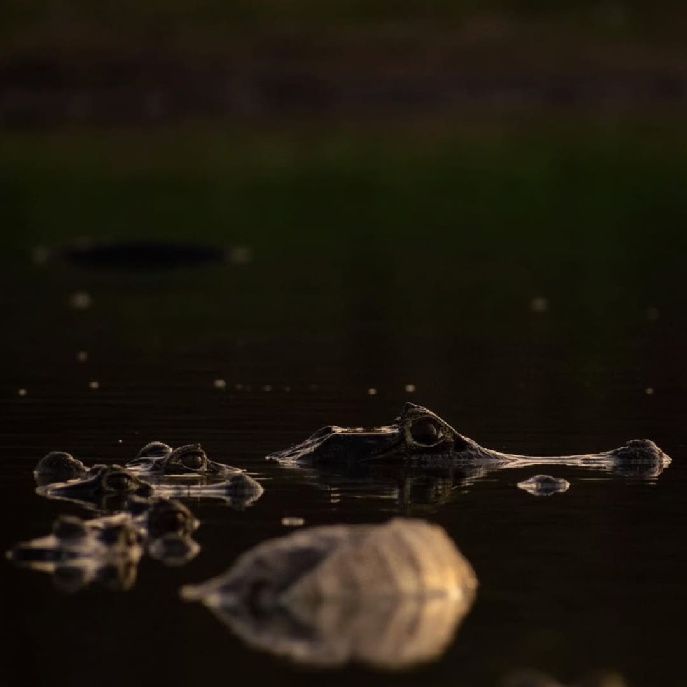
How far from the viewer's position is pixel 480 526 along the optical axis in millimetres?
14977

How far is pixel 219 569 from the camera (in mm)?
13383

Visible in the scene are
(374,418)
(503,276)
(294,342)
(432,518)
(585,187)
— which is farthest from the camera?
(585,187)

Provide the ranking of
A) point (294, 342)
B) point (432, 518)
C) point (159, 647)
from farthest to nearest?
1. point (294, 342)
2. point (432, 518)
3. point (159, 647)

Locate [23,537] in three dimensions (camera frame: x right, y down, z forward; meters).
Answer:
(-1.96, 1.19, 14.55)

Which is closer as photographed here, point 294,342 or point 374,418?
point 374,418

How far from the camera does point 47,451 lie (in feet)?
59.3

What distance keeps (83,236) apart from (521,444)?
31982mm

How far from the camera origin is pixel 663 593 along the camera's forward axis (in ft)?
42.5

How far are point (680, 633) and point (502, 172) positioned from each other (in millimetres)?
63969

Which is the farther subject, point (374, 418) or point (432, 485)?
point (374, 418)

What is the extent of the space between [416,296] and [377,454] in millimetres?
17554

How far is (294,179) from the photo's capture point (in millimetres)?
70250

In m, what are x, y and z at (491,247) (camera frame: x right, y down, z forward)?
(2.89, -1.87, 46.38)

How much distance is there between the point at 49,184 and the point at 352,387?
46.1 m

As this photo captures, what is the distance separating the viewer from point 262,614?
1214 centimetres

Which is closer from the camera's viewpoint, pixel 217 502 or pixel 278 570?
pixel 278 570

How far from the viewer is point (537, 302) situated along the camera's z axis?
33500 millimetres

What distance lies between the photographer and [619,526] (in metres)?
15.0

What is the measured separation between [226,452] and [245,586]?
5601 millimetres

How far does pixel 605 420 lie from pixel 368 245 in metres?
27.2

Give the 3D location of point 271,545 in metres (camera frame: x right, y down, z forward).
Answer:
(-0.38, 1.06, 12.48)

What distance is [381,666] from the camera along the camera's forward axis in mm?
11250
